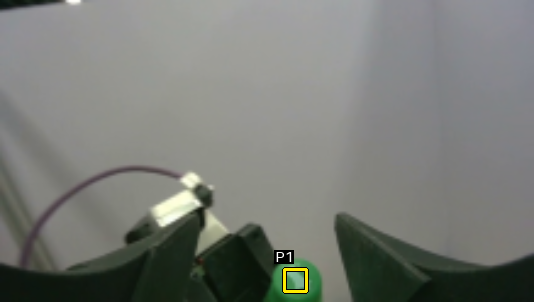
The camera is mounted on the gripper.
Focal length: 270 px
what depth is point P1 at 162 millimeters.
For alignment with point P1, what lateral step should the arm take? Right: 16 millimeters.
